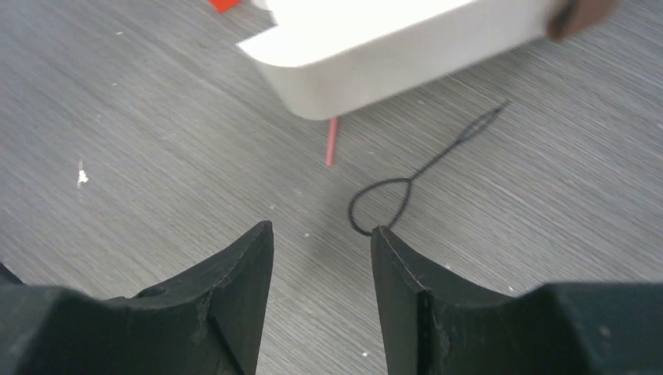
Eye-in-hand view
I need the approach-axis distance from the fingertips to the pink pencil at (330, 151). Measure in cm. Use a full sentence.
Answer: The forward distance from the fingertips along the tool axis to the pink pencil at (330, 151) is 11cm.
